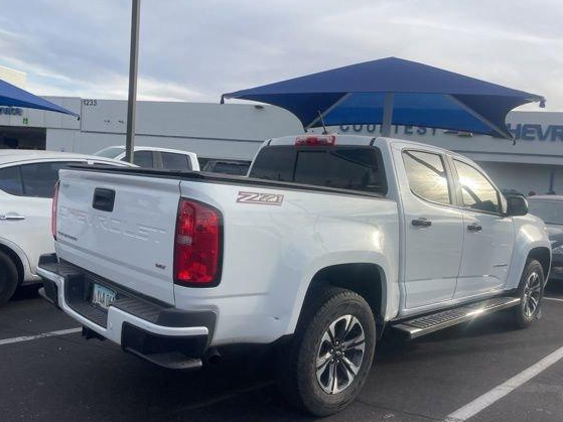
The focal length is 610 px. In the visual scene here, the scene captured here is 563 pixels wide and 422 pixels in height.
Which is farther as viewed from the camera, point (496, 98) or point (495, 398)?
point (496, 98)

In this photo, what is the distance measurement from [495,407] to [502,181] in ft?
85.7

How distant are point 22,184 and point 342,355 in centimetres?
409

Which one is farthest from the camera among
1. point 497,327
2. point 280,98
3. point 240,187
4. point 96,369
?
point 280,98

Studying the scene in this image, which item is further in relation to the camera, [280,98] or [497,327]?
[280,98]

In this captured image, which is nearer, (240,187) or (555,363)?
(240,187)

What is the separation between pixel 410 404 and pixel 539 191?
26.1 meters

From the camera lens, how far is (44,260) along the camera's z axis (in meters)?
4.78

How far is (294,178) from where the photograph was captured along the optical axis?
17.9 ft

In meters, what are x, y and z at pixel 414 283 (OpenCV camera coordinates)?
(1.04, 0.57, 4.75)

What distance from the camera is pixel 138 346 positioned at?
3364mm

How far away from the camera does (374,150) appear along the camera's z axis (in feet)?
16.0

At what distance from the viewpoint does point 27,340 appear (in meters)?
5.40

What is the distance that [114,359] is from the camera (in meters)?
5.04

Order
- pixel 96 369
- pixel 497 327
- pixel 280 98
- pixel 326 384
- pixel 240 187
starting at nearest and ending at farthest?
pixel 240 187
pixel 326 384
pixel 96 369
pixel 497 327
pixel 280 98

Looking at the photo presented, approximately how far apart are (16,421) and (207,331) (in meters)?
1.49

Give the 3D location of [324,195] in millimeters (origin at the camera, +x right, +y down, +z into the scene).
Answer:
(279, -97, 3918)

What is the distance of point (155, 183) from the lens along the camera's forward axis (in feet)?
11.7

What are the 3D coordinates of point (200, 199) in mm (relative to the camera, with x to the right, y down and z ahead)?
(-436, -60, 3286)

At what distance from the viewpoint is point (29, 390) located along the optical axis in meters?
4.29

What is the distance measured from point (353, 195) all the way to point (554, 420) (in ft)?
6.96

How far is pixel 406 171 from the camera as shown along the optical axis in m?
4.85

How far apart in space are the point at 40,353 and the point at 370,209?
3.03 meters
